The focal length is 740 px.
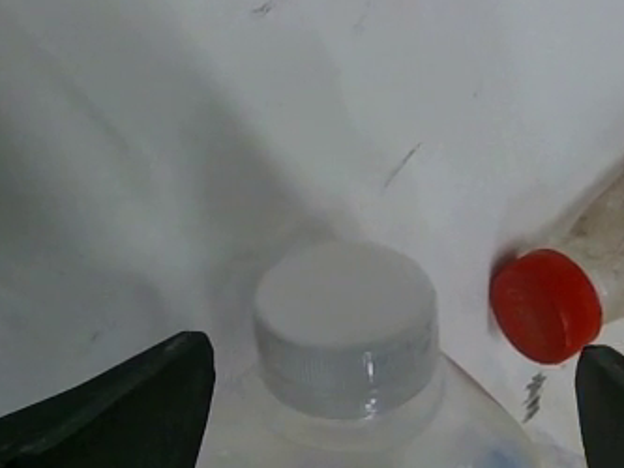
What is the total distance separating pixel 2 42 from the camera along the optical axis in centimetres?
13.9

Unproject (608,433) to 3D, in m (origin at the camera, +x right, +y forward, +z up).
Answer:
(0.049, 0.116, -0.033)

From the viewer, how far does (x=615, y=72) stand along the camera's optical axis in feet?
0.856

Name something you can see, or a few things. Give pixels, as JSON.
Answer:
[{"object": "pale cap", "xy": [345, 322]}]

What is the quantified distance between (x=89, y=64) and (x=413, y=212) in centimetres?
10.7

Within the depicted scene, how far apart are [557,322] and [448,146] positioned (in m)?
0.074

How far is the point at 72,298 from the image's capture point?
16.7 centimetres

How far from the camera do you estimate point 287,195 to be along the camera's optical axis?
0.626 ft

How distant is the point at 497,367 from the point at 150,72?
0.648 ft

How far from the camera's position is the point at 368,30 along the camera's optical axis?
18.6 cm

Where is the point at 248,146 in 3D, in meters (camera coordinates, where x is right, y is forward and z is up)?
(-0.014, 0.178, 0.020)

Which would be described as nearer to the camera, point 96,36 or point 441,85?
point 96,36

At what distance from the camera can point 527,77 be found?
23.0 centimetres

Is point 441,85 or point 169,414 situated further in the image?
point 441,85

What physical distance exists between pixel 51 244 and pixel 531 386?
0.234 m

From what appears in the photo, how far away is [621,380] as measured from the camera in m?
0.111

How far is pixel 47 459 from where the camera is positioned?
91mm
